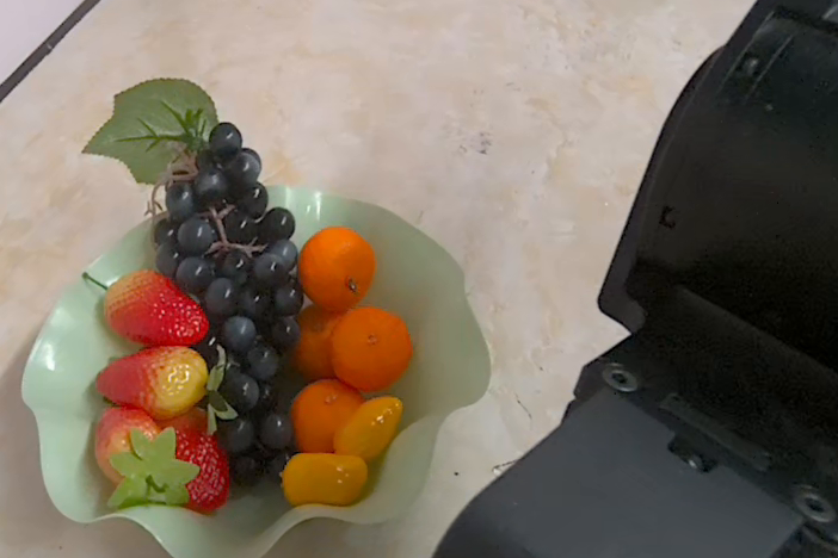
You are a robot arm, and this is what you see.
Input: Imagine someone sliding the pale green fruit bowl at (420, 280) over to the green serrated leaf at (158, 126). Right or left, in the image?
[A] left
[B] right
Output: A
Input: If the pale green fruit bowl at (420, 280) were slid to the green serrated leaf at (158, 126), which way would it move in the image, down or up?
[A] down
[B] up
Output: B
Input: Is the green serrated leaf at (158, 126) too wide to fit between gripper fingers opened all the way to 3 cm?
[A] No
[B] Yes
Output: B
